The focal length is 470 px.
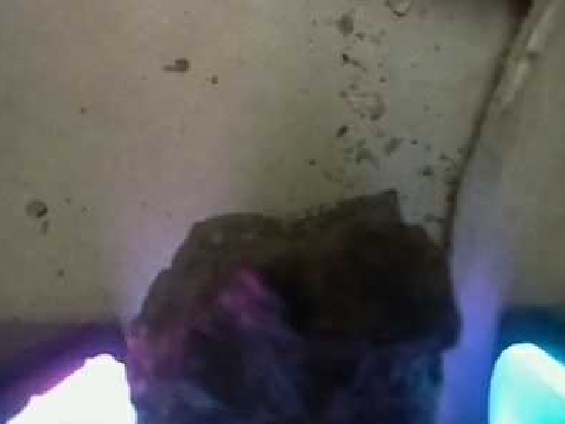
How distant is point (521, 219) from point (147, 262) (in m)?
0.050

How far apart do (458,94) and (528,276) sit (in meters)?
0.027

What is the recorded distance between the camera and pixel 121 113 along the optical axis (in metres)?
0.057

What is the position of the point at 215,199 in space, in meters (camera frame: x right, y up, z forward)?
(-0.009, 0.002, 0.061)

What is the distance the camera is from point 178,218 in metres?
0.061

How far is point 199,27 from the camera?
0.183 ft

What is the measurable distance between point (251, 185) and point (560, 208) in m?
0.041

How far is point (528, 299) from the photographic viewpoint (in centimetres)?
6.4

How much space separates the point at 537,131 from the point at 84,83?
0.190ft

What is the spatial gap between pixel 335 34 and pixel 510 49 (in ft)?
0.076

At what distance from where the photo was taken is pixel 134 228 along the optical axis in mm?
61

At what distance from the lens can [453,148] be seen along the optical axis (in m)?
0.060

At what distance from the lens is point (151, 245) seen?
0.202 ft

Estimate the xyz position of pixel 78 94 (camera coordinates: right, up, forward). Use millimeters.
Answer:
(-25, 14, 57)

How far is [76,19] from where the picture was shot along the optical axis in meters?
0.055

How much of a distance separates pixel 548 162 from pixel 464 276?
0.062ft

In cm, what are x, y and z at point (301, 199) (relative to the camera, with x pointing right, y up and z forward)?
(0.2, 0.2, 6.1)

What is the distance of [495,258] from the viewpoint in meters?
0.063
